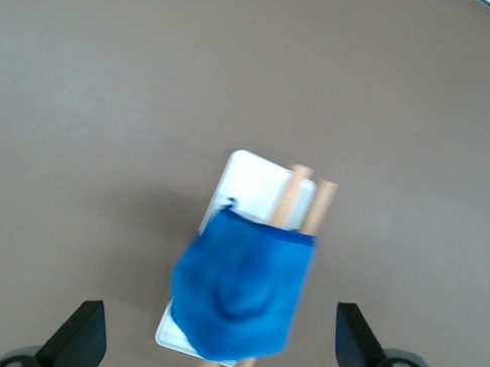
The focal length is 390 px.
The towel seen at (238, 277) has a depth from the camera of 13.3 in.
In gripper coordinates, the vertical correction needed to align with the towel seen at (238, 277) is 1.5 in down.
